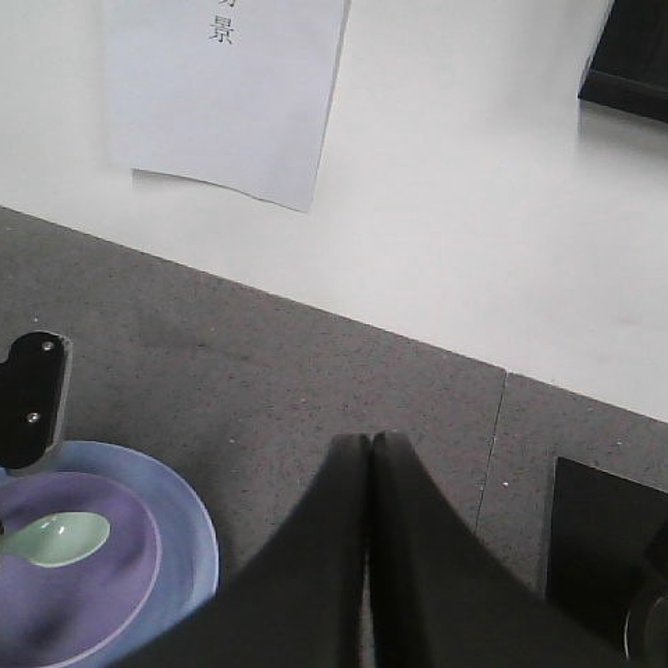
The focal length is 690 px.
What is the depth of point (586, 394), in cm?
73.1
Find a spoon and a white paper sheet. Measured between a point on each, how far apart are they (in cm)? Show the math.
Spoon: at (60, 539), depth: about 47.3 cm
White paper sheet: at (221, 84), depth: about 64.1 cm
Difference in the image plane: about 37.2 cm
Depth difference = 64.1 - 47.3 = 16.8 cm
Distance = sqrt(difference in the image plane^2 + depth difference^2) = sqrt(37.2^2 + 16.8^2) = 40.8 cm
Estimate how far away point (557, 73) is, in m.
0.564
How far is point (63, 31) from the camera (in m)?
0.665
